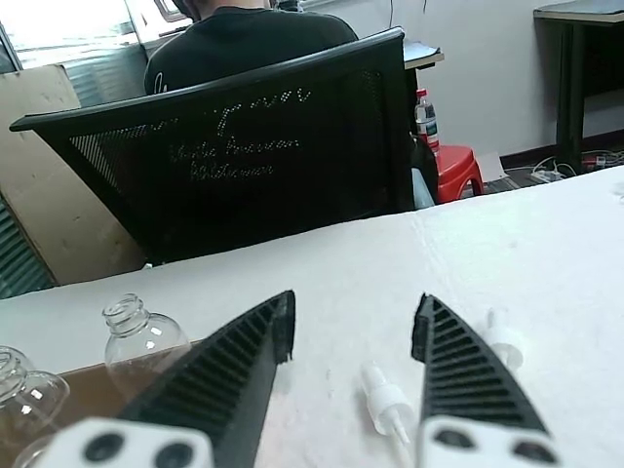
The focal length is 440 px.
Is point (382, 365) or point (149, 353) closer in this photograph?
point (149, 353)

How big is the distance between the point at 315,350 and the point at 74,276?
4.057 feet

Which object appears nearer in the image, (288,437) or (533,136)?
(288,437)

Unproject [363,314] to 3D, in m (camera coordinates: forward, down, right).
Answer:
(0.351, 0.064, 0.034)

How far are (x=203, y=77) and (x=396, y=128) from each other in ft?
1.31

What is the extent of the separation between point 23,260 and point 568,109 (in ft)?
8.01

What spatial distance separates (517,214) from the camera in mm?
433

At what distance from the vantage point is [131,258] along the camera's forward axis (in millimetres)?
1627

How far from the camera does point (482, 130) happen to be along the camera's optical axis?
244.3 centimetres

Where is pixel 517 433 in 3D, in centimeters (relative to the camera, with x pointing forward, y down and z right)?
(7.7, 3.5, 3.4)

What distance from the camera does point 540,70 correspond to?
2.30 meters

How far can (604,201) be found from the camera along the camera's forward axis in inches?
16.60

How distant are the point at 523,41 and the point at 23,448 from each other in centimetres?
256.1

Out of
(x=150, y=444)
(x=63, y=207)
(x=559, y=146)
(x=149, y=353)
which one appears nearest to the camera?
(x=150, y=444)

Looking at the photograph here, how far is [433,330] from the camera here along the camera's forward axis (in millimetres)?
114

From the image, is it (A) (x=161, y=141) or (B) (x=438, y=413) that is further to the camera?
(A) (x=161, y=141)

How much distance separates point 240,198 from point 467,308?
383mm

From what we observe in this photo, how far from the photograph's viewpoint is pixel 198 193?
0.61 meters

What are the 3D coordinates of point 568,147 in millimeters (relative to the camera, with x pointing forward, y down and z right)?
(2366, -463, 1330)

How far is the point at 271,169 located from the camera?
0.59m

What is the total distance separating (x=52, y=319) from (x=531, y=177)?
2376 millimetres

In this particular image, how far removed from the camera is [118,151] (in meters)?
0.55

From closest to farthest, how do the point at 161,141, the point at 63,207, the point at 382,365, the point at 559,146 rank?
the point at 382,365 → the point at 161,141 → the point at 63,207 → the point at 559,146
